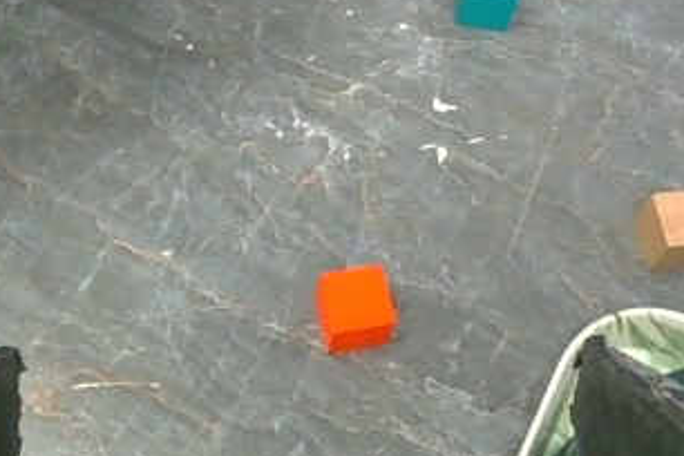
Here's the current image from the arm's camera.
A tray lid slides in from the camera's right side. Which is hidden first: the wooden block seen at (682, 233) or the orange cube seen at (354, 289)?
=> the wooden block
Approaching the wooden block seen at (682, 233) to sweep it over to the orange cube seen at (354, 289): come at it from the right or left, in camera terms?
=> right
